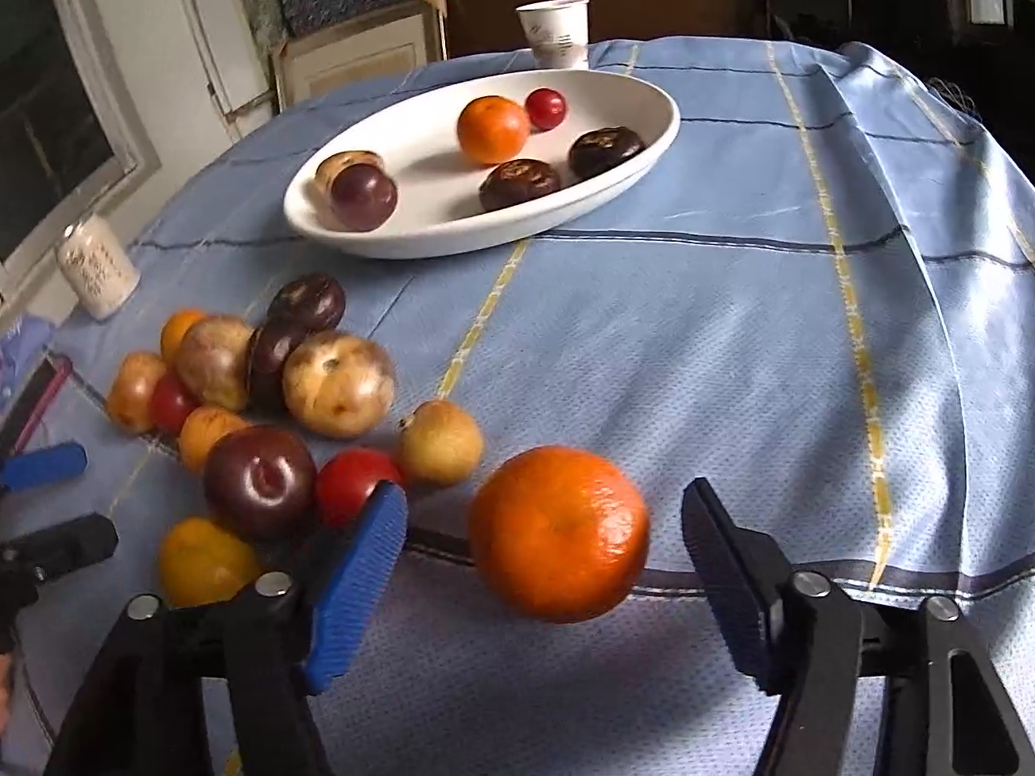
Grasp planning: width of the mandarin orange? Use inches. 1.7 inches.
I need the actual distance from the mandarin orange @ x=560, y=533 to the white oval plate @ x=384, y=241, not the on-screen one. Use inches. 6.1 inches.
